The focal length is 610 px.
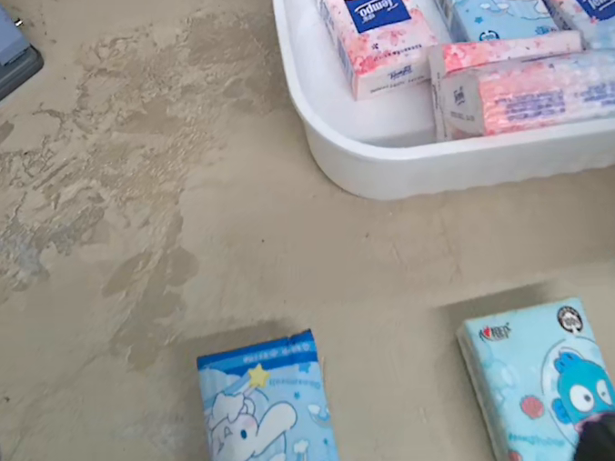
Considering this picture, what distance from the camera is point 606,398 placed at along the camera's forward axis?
26.1cm

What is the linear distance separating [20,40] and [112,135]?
0.078 m

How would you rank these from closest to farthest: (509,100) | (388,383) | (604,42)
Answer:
(509,100)
(388,383)
(604,42)

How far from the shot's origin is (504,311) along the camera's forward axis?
30.4 cm

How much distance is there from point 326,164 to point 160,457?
5.58 inches

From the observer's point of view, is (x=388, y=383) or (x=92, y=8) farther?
(x=92, y=8)

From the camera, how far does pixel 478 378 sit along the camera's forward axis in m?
0.276

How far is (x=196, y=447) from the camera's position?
28.4 cm

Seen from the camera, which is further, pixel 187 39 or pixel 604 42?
pixel 187 39

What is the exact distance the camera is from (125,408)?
0.290 m

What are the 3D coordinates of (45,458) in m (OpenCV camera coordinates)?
(-0.112, 0.088, 0.283)

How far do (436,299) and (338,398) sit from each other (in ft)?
0.207

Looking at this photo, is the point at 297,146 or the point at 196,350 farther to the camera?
the point at 297,146

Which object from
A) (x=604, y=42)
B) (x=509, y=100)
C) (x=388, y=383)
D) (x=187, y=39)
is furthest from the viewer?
(x=187, y=39)

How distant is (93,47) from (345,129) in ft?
0.559

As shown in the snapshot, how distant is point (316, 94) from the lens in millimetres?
351

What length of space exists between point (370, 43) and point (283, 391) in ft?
0.582

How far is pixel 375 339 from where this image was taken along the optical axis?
300 mm

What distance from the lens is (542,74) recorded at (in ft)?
0.832

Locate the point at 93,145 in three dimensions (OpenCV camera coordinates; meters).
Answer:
(-0.123, -0.047, 0.345)

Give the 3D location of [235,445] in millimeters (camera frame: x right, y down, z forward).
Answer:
(-28, 74, 256)

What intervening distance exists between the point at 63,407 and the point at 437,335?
0.171 metres

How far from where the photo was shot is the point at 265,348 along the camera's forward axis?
27.3cm
